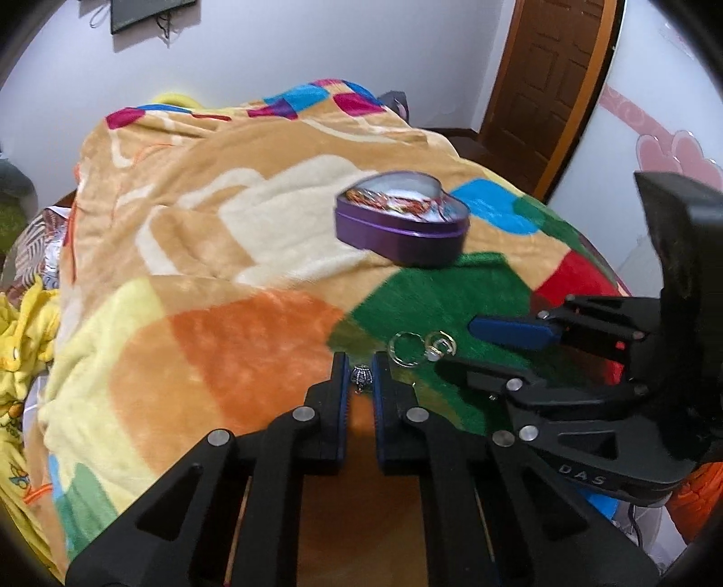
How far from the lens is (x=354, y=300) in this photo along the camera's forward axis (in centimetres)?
17.6

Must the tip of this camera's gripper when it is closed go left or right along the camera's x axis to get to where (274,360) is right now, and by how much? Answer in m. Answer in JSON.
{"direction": "left", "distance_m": 0.040}

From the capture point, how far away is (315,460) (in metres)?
0.066

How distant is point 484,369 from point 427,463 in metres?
0.073

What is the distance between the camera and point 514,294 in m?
0.185

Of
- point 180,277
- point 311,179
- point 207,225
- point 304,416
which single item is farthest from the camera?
point 311,179

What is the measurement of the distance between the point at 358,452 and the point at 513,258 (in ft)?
0.601

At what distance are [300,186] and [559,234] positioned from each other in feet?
0.945

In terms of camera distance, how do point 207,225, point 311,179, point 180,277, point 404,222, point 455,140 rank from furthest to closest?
point 455,140, point 311,179, point 207,225, point 404,222, point 180,277

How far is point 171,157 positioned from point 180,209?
8.22 inches

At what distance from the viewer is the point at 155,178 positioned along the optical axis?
0.293 m

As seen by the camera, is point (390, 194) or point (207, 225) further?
point (390, 194)

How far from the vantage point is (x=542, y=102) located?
3.947ft

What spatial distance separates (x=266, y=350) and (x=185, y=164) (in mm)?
260

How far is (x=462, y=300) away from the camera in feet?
0.587

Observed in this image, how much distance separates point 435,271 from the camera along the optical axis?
19.6 cm

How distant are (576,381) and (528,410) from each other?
0.093m

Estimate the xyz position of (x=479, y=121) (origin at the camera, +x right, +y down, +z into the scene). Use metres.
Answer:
(0.924, -1.336, 1.750)

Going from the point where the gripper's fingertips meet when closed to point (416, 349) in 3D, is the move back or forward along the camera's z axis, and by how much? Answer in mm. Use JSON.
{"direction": "forward", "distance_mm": 23}

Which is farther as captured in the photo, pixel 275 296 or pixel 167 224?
pixel 167 224

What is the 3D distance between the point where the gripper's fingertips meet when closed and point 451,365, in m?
0.047

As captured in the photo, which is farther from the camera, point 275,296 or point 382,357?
point 275,296

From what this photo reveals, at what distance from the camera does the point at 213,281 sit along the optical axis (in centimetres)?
14.8

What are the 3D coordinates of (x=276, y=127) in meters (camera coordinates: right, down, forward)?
(-0.105, -0.201, 0.288)

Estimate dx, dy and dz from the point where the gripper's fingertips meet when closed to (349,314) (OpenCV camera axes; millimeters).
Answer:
(-7, -21, 38)

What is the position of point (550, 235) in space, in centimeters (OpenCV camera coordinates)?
(20.3, -6.1, 24.6)

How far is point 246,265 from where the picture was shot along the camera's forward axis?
0.188m
